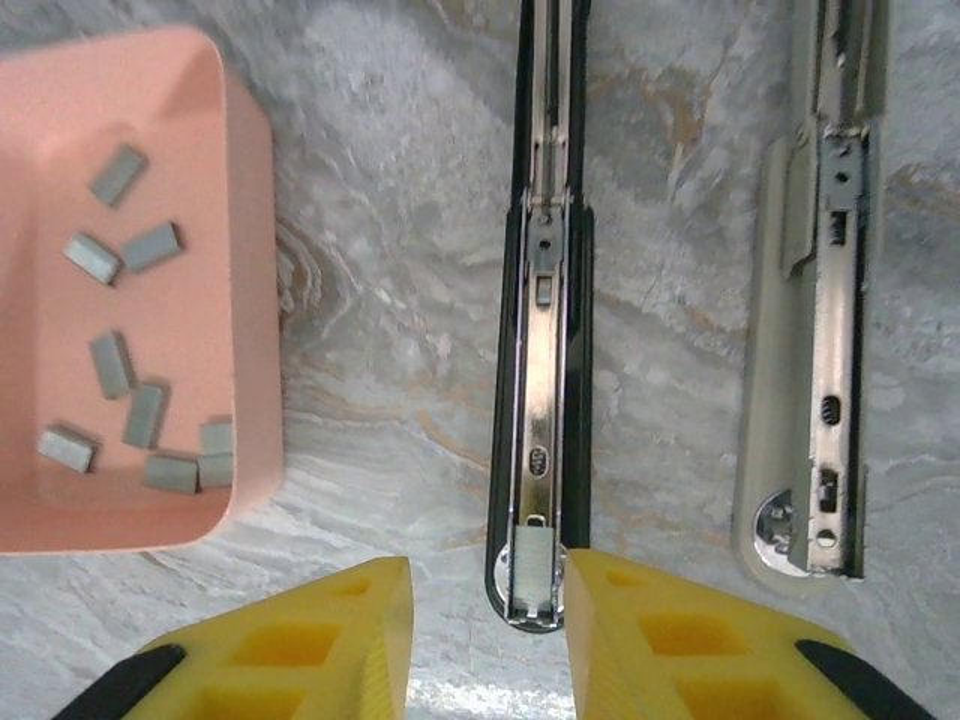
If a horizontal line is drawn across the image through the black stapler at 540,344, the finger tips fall below it.
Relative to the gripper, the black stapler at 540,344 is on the right.
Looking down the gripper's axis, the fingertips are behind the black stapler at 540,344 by 10.4 cm.
